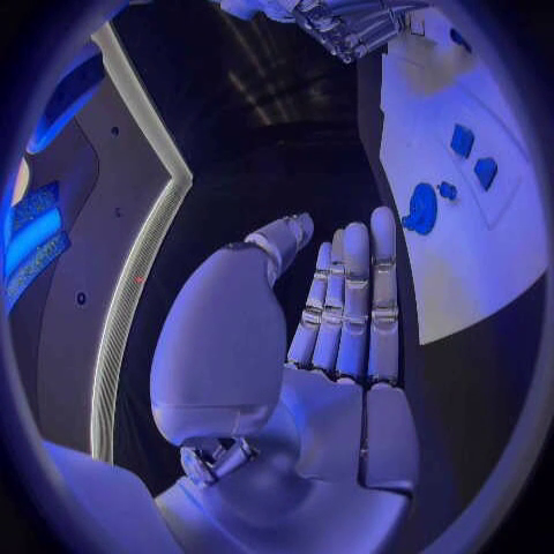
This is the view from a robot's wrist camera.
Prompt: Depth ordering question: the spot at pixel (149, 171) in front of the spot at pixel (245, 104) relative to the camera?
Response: No

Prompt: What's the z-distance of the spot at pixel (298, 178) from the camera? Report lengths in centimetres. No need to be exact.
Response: 85

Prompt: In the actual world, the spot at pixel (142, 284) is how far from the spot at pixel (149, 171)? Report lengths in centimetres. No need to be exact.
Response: 94

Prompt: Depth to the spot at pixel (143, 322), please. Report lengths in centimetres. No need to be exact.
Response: 113

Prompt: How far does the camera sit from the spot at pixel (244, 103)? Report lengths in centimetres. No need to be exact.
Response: 90

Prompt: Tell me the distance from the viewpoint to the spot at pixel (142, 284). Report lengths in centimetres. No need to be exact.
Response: 124

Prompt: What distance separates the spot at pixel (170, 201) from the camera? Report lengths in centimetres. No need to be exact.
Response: 137

